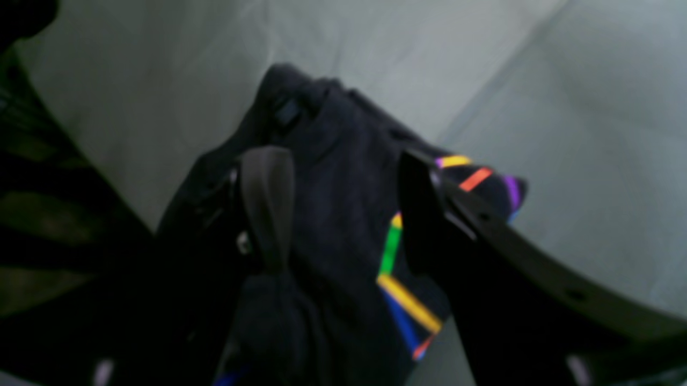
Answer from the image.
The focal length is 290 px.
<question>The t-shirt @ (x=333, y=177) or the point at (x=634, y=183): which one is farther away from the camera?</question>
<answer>The point at (x=634, y=183).</answer>
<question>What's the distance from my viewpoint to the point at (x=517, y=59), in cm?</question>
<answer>25 centimetres.</answer>
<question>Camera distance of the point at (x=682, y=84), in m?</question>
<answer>0.23 metres.</answer>
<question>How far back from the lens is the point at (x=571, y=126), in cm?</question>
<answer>23 centimetres.</answer>
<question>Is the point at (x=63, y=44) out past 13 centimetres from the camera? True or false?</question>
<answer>True.</answer>
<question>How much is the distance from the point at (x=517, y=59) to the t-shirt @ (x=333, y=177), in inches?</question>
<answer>8 inches.</answer>
